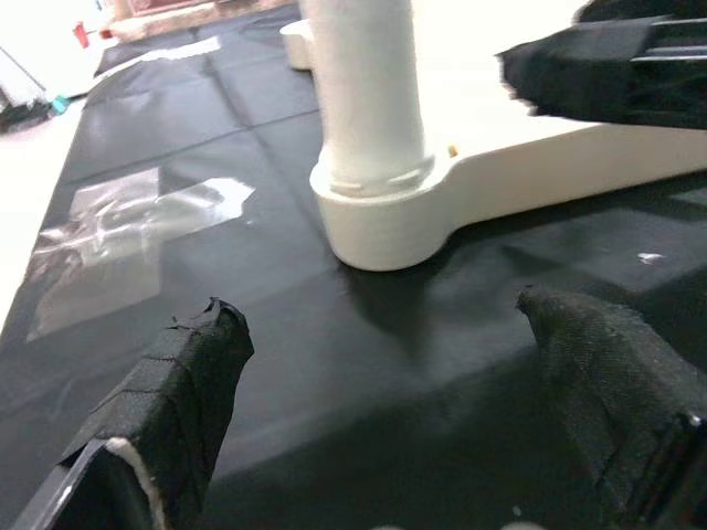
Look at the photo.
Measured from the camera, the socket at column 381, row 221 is 17.0 centimeters away.
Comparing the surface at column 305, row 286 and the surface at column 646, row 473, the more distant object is the surface at column 305, row 286.
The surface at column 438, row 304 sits 17.0 centimeters from the camera.
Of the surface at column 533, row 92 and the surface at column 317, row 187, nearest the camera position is the surface at column 533, row 92.
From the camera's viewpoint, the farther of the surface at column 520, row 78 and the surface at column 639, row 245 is the surface at column 639, row 245.
